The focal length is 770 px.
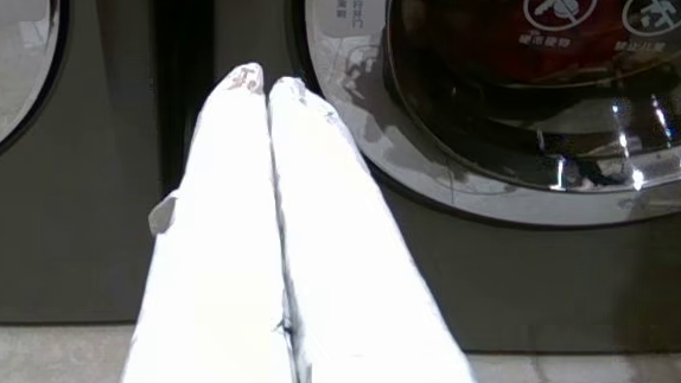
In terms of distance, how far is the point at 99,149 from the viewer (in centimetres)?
74.6

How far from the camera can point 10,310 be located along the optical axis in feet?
3.120

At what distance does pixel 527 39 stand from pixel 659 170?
0.712 ft

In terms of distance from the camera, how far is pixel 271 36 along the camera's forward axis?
2.094ft

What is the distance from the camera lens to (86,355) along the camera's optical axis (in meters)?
0.987

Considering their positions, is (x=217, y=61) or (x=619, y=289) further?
(x=619, y=289)

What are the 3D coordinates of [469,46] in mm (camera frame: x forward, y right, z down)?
(666, 101, -121)

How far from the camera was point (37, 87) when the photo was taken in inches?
26.16

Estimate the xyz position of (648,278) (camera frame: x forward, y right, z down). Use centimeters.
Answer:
(94.2, 33.1, 9.4)

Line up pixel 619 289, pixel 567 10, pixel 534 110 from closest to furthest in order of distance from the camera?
pixel 567 10 → pixel 534 110 → pixel 619 289

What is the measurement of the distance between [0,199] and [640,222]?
26.14 inches

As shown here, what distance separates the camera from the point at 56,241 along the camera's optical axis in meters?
0.850

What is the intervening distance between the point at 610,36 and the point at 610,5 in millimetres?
34

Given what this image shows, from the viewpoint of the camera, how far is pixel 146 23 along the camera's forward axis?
2.150 ft

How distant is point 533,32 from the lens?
0.658 meters

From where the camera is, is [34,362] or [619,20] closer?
[619,20]

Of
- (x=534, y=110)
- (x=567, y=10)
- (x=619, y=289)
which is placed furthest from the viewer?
(x=619, y=289)

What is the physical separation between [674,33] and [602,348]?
0.515m

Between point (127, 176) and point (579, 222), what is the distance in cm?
45.9

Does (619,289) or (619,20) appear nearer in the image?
(619,20)

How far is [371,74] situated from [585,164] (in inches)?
9.61

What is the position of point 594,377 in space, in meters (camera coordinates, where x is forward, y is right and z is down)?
(1.071, 0.311, 0.234)

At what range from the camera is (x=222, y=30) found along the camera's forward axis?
65.6 cm
